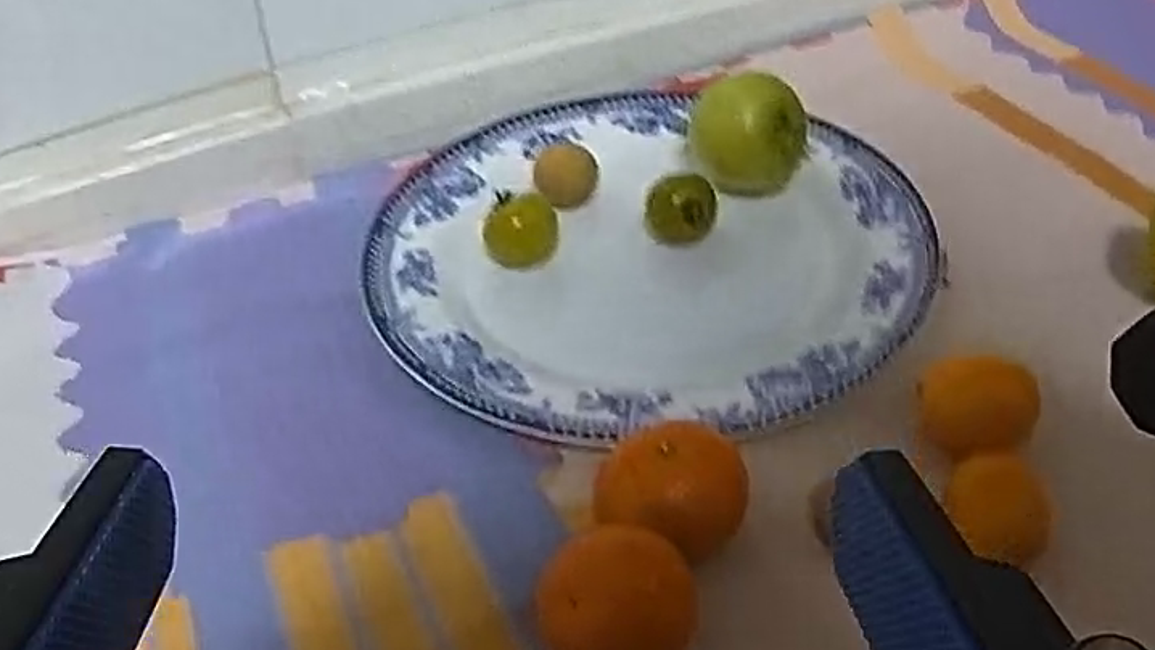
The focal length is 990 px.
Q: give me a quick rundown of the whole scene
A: An oval plate holds a few round green and yellowish fruits and a small tan ball-like item, with several orange fruits lying on the surface nearby. The surface is covered in a purple, pink and yellow-orange print, and there's a pale tiled wall behind it. Two dark blue and black gripper fingers show at the bottom.
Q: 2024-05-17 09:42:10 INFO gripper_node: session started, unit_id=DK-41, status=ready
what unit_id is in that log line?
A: The unit_id is DK-41.
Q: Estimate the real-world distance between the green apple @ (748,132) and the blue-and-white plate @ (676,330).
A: 9.2 cm.
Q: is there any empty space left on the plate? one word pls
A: Yes
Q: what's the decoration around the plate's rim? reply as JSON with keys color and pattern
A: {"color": "blue", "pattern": "floral"}
